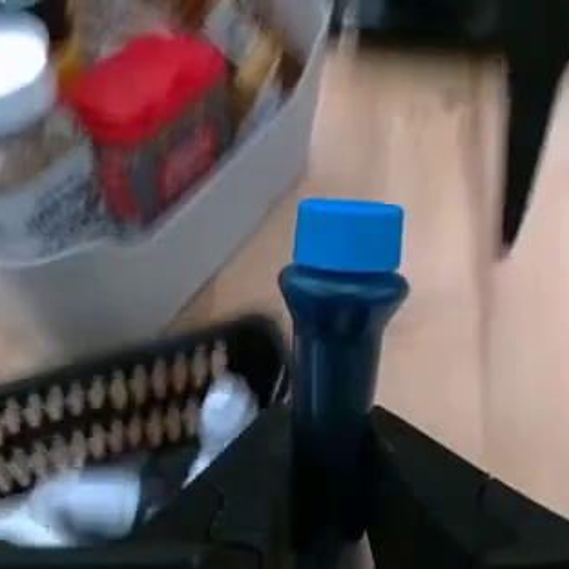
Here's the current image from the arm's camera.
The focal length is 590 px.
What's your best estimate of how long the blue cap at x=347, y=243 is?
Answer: 1.5cm
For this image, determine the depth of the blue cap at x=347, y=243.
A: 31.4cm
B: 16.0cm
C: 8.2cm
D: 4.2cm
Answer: C: 8.2cm
